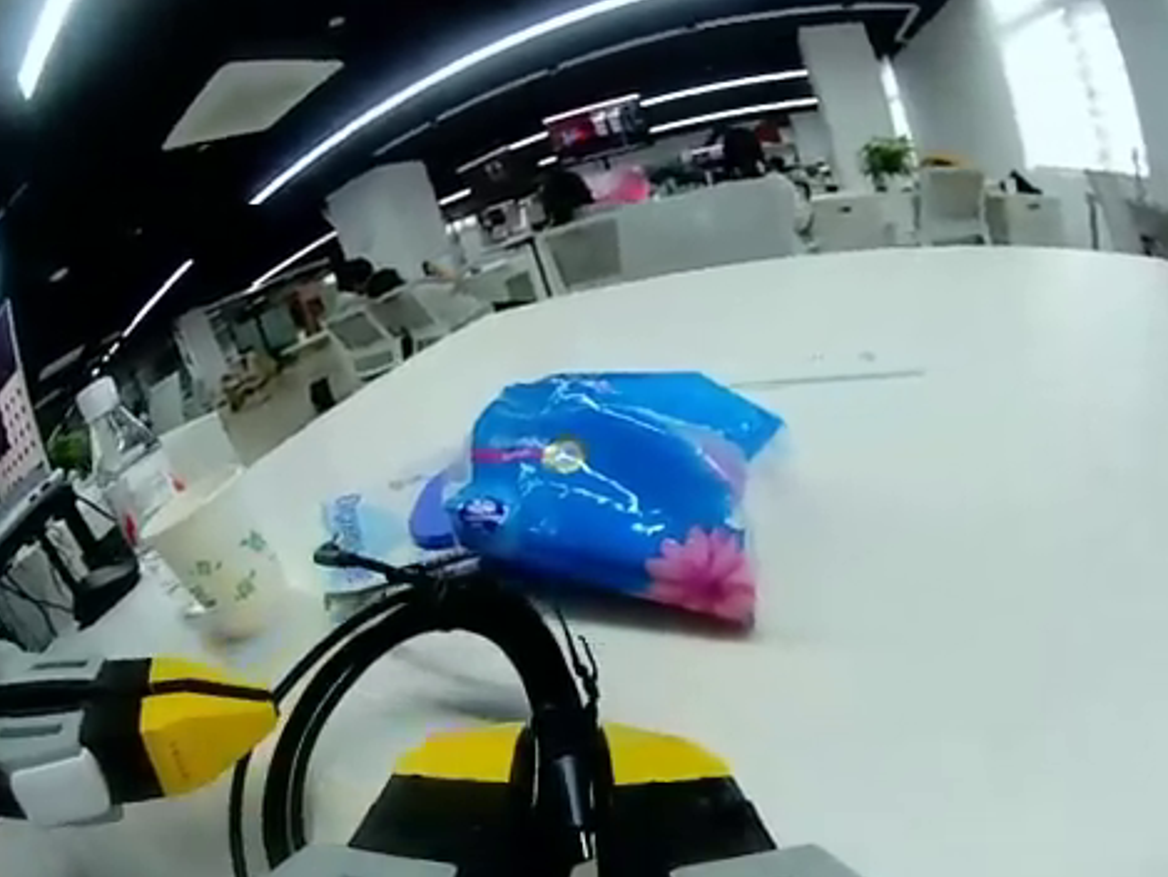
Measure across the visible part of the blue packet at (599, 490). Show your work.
True size ≈ 8.8 cm
Opposite edges: (577, 587), (628, 372)
Size in the image = sqrt((628 - 577)^2 + (587 - 372)^2) = 221 px
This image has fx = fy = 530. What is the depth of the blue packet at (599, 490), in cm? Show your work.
Depth = focal length * true size / size in the image = 530 * 8.8 / 221 = 21.1 cm
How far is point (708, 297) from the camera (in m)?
0.654
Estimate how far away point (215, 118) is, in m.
2.480
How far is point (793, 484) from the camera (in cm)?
24.0
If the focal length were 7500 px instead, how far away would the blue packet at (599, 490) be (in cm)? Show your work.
Depth = focal length * true size / size in the image = 7500 * 8.8 / 221 = 298.6 cm
